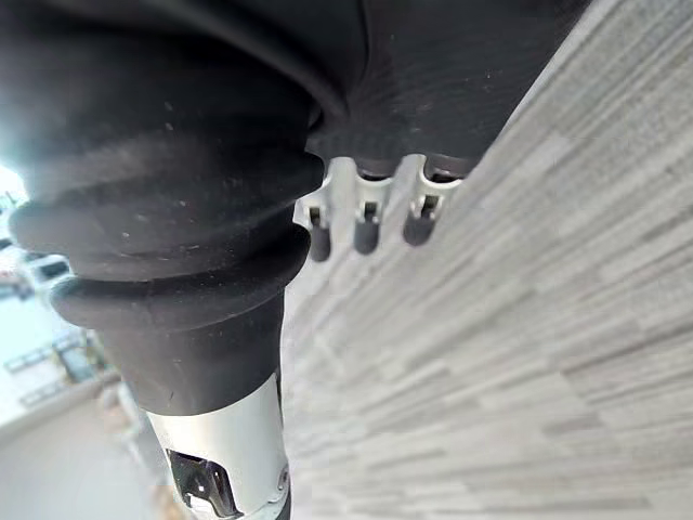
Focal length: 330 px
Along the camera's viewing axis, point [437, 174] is 126 mm out.
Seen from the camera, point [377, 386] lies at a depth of 1046 mm.
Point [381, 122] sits 86 mm from the camera.
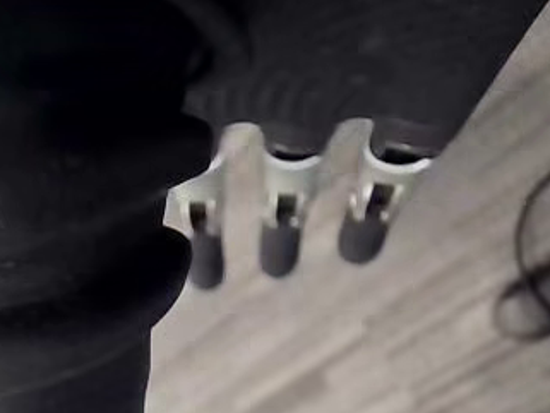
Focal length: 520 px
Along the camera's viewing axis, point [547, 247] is 519 mm out.
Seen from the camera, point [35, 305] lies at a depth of 48 mm.
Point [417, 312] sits 568 mm from the camera.
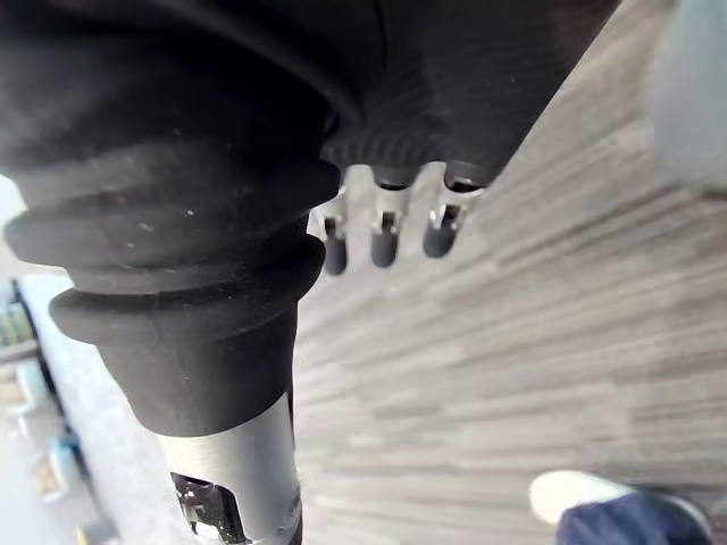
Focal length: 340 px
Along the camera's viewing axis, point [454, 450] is 734 mm out.
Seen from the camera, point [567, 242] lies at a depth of 493 mm.
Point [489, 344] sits 614 mm from the camera.
